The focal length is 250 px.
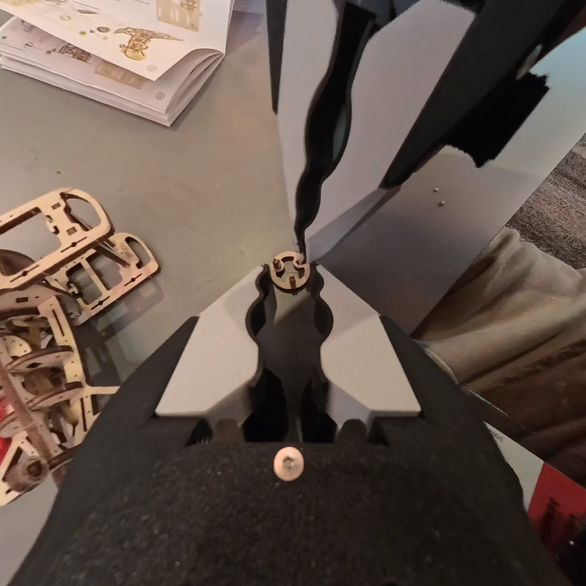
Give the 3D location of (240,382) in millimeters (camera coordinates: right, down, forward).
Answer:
(-15, 25, 70)

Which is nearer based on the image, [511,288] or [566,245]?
[511,288]

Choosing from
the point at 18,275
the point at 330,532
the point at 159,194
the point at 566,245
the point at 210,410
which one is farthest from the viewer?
the point at 566,245

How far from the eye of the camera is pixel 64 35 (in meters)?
0.17

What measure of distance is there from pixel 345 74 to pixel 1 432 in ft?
0.60

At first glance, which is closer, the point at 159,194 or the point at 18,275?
the point at 18,275

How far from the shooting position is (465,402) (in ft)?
0.21

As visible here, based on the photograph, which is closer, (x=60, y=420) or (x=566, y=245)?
(x=60, y=420)

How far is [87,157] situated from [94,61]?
0.08 meters

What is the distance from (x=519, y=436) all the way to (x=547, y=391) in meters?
0.03

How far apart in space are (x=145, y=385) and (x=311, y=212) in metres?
0.10

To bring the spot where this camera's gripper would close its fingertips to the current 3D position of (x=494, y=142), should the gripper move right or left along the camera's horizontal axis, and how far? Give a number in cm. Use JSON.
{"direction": "right", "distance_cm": 6.8}

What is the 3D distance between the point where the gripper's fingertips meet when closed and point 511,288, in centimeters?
15.4

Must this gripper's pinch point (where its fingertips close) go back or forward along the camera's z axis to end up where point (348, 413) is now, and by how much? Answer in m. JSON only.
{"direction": "back", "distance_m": 0.084}

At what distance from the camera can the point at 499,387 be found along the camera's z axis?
0.504 ft

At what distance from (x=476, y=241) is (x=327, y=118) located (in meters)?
0.13

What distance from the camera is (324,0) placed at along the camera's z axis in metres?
0.07

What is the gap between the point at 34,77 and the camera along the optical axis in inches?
7.85

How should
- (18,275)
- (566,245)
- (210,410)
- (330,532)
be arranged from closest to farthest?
(330,532), (210,410), (18,275), (566,245)

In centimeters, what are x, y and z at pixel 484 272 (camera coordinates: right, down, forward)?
(12.9, -1.4, 16.5)

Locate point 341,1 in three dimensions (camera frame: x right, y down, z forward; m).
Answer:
(0.014, -0.084, 0.071)

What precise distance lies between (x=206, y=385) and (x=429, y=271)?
0.14m

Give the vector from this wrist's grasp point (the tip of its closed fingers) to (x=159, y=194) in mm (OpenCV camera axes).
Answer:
(-93, -54, 18)

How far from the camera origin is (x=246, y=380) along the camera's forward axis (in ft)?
0.23

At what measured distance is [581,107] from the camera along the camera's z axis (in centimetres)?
19.7

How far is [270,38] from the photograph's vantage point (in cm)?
9.2

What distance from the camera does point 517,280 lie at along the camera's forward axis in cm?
17.4
